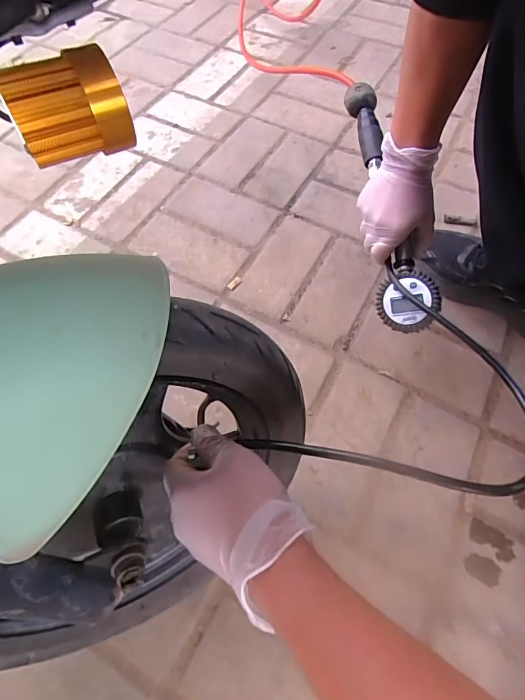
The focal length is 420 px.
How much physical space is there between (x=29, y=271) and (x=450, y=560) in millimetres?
498

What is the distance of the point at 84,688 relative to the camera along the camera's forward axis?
471 mm

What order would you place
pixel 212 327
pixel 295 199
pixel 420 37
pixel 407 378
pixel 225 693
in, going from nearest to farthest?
pixel 212 327
pixel 420 37
pixel 225 693
pixel 407 378
pixel 295 199

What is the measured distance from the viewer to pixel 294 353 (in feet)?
1.966

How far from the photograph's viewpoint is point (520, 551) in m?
0.491

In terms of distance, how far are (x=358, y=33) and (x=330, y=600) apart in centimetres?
113.5

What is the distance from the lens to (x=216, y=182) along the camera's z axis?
0.731m

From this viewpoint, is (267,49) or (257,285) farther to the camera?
(267,49)

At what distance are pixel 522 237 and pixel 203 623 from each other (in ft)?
1.729

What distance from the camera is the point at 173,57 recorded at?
88.2 cm

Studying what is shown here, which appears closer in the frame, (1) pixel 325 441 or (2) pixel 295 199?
(1) pixel 325 441

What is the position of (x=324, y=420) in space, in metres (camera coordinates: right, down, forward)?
(0.082, 0.081, 0.558)

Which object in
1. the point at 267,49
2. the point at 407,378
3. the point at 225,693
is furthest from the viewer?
the point at 267,49

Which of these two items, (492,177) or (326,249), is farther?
(326,249)

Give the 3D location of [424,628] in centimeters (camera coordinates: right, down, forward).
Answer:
(16.9, 27.5, 47.7)

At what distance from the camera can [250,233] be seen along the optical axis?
687 millimetres

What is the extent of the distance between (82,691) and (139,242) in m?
0.554

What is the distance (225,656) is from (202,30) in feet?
3.775

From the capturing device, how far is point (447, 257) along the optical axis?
1.917 feet

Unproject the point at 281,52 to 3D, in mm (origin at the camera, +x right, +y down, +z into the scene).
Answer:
(44, -696, 880)

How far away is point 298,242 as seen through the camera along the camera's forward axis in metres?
0.677

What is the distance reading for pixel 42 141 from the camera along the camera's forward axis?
199 millimetres

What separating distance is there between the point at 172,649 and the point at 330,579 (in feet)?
1.045
